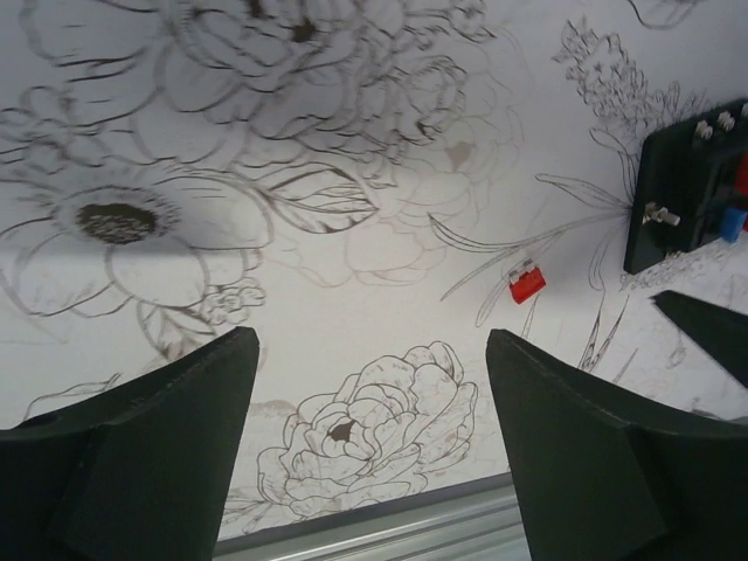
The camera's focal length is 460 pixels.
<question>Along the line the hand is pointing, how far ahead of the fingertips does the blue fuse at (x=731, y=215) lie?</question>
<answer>Counting only the direction the gripper points, the blue fuse at (x=731, y=215) is ahead of the jaw tips by 10.1 centimetres.</answer>
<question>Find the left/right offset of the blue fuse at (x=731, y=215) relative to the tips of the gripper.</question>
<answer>The side offset from the fingertips to the blue fuse at (x=731, y=215) works out to 19.8 centimetres right.</answer>
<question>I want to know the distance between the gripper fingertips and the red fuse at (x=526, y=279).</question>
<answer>The Euclidean distance from the gripper fingertips to the red fuse at (x=526, y=279) is 12.6 centimetres.</answer>
